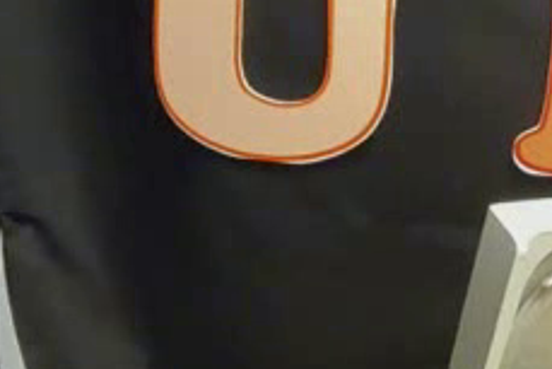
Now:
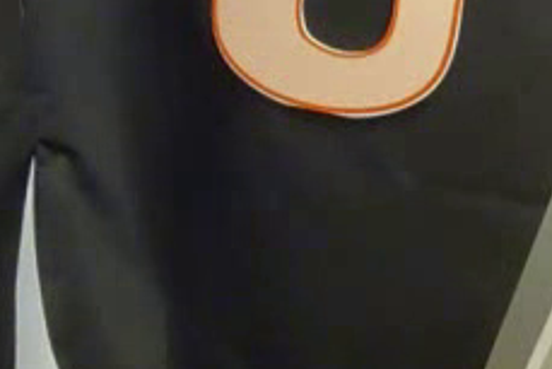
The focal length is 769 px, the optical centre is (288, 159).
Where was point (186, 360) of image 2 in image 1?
out of view
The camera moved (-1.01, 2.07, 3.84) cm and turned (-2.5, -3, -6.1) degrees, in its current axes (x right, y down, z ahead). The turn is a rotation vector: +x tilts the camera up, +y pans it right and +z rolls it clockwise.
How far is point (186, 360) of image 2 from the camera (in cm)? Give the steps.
In image 1: out of view, so can't triangulate
Estimated depth ~ 106.2 cm
